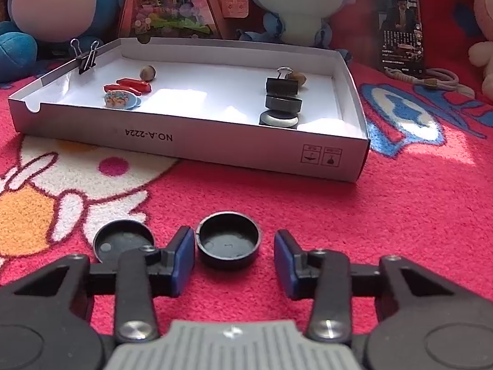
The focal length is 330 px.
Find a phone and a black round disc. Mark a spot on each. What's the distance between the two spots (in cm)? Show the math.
Phone: pixel (400, 36), depth: about 44.5 cm
Black round disc: pixel (227, 237), depth: about 15.9 cm
Difference in the image plane: about 34.2 cm
Depth difference = 44.5 - 15.9 = 28.6 cm
Total distance = sqrt(difference in the image plane^2 + depth difference^2) = sqrt(34.2^2 + 28.6^2) = 44.6 cm
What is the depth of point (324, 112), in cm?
31.4
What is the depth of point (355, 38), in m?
0.47
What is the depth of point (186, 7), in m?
0.45
